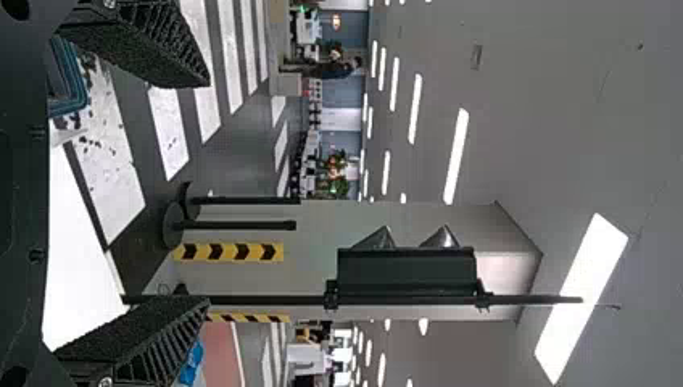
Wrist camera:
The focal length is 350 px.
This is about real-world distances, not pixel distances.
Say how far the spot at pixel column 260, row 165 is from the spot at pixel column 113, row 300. 5.03 m
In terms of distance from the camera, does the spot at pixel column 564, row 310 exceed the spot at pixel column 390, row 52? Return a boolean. false
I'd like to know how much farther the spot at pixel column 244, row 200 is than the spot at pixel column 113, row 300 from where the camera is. 2.16 m
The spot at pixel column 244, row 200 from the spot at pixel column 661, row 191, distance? 2.55 m
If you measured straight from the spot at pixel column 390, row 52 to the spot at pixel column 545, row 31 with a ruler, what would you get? 6.99 m
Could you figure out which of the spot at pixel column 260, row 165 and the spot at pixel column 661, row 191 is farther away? the spot at pixel column 260, row 165
